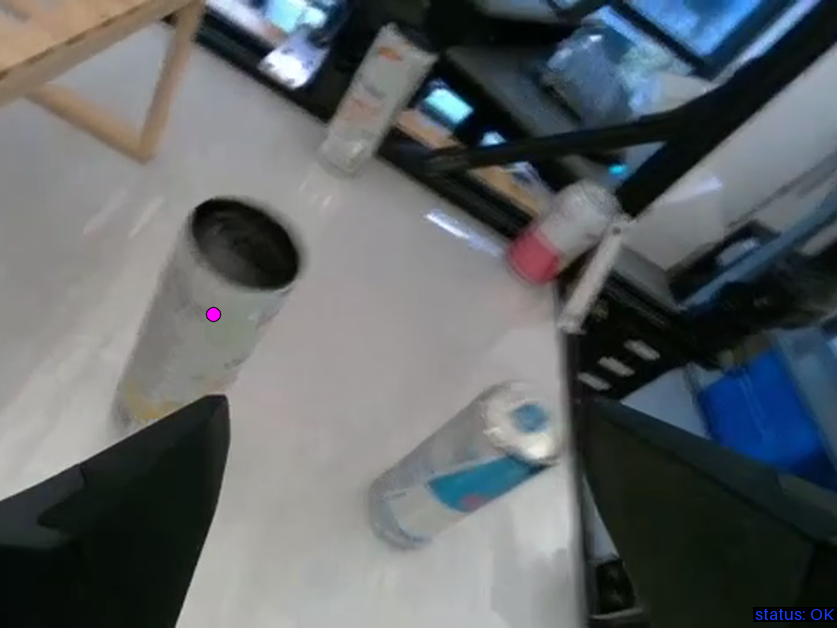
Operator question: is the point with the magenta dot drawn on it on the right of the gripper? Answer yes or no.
no
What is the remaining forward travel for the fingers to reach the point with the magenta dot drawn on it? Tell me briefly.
Roughly 13.3 centimeters ahead of the tips.
